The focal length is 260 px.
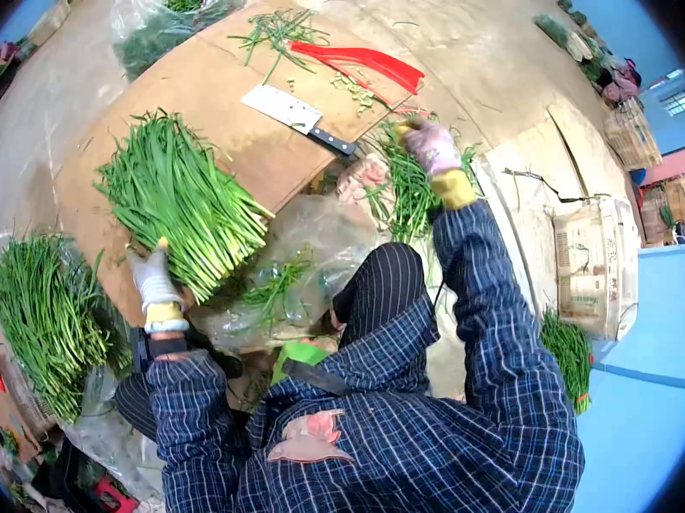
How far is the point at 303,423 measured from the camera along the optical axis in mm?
277

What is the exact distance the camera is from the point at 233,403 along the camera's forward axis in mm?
743

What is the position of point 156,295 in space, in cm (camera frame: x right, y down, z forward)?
(-25.9, 5.5, 29.8)

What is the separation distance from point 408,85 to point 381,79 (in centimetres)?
7.2

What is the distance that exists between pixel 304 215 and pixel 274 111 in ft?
0.946

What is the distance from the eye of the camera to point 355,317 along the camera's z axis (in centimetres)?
44.8

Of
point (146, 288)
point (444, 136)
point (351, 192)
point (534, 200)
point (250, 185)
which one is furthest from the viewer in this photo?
point (534, 200)

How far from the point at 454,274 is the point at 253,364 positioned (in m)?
0.695

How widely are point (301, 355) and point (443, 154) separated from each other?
0.524 m

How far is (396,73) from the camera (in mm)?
547

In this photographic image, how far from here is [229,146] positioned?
48.1cm

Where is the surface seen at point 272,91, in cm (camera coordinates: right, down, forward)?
(-15.1, -37.2, 49.0)

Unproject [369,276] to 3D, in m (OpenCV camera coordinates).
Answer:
(0.044, 0.034, 0.438)

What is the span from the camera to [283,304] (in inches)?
26.60

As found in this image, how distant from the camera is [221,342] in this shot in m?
0.738

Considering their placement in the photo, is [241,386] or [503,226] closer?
[241,386]

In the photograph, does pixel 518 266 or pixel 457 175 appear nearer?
pixel 457 175

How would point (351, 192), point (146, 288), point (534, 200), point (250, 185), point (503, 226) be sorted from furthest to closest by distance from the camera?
point (534, 200), point (503, 226), point (351, 192), point (250, 185), point (146, 288)

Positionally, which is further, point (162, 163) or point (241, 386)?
point (241, 386)

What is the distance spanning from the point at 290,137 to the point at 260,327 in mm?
493

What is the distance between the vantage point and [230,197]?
0.430 m

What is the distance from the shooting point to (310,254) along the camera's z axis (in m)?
0.742

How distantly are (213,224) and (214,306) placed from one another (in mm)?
402
